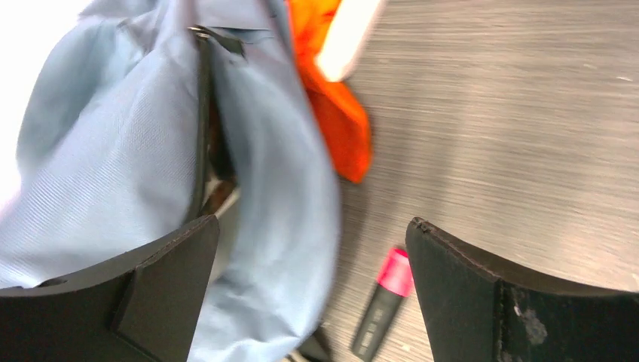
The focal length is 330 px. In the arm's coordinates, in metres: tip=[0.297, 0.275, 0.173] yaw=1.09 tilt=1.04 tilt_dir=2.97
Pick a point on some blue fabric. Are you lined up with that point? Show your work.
Blue fabric: at (109, 131)
Spot straight below the gripper: (395, 218)
Offset right in the picture: about -0.146 m
Offset up in the picture: about 0.060 m
Picture right, in the arm's axes = (cos(yaw), sin(yaw)) = (cos(1.09), sin(1.09)) = (0.462, 0.887)
Picture up, in the arm's axes = (-sin(yaw), cos(yaw)) = (-0.887, 0.462)
Move = offset right * picture right + offset up * picture up = -0.146 * (0.462, 0.887) + 0.060 * (-0.887, 0.462) = (-0.121, -0.102) m
Goal = tip + move = (0.297, 0.275) + (-0.121, -0.102) = (0.176, 0.173) m
Length of the move = sqrt((-0.121)^2 + (-0.102)^2) = 0.158 m
Lined up (within 0.02 m)? 0.158 >= 0.02, so no
